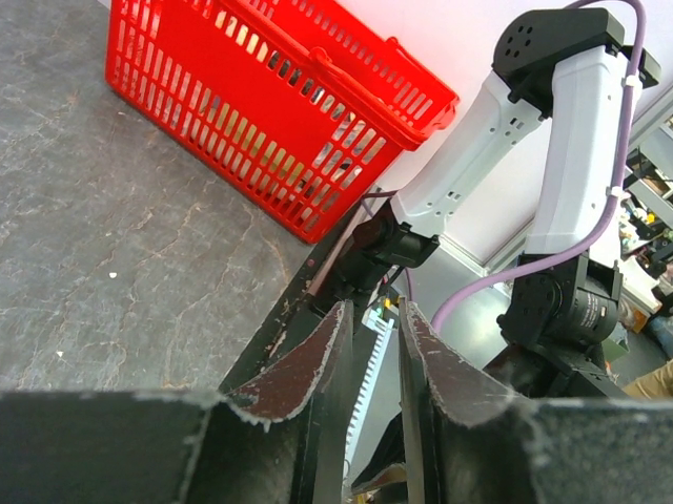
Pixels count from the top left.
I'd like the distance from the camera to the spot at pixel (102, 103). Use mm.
647

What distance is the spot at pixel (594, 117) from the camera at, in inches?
13.6

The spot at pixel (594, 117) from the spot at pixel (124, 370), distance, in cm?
45.3

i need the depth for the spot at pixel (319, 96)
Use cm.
54.9

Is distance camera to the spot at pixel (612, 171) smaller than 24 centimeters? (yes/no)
No.

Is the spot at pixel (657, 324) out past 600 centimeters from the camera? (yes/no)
No.

